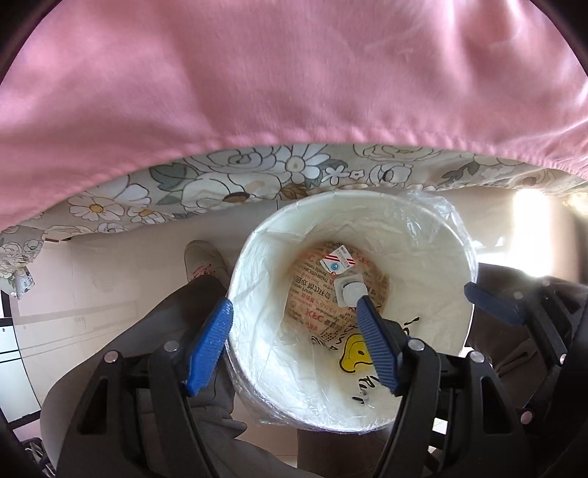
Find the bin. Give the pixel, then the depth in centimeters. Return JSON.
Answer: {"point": [434, 257], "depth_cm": 23}
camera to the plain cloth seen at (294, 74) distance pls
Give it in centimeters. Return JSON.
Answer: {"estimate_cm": 6}
